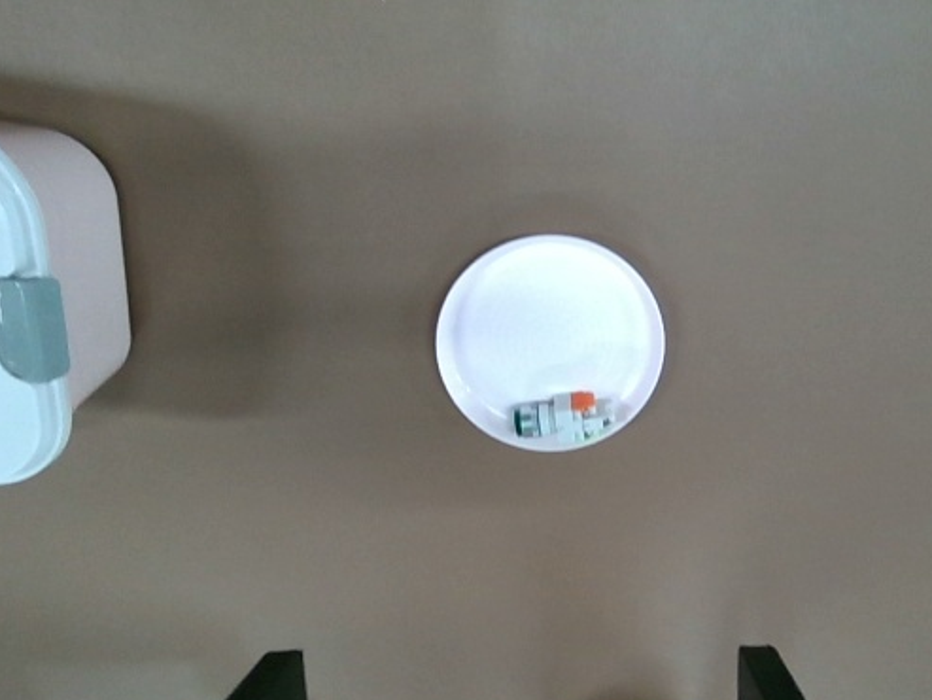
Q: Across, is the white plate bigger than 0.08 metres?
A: yes
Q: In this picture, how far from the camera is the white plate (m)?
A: Roughly 0.593 metres.
